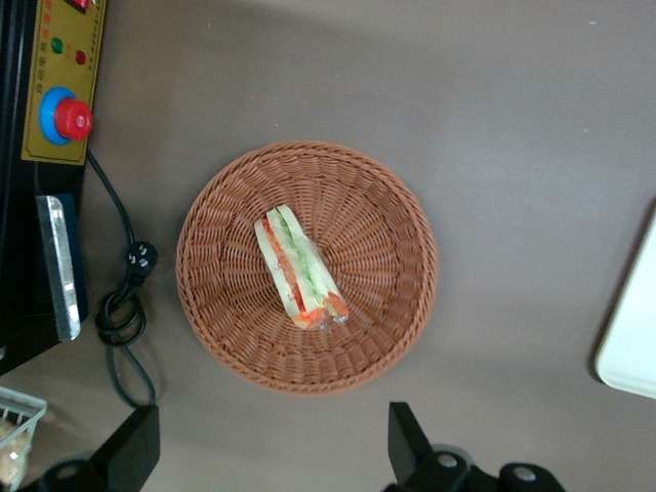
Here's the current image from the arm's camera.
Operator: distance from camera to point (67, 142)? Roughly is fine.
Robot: 43 cm.
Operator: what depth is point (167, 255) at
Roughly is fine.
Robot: It's roughly 50 cm from the lens.
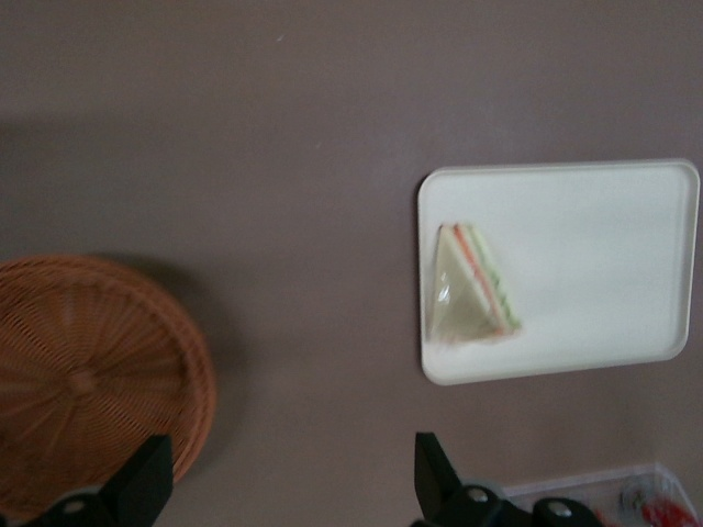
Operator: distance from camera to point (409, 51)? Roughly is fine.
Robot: 48 cm.
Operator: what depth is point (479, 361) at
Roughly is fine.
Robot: It's roughly 55 cm from the lens.
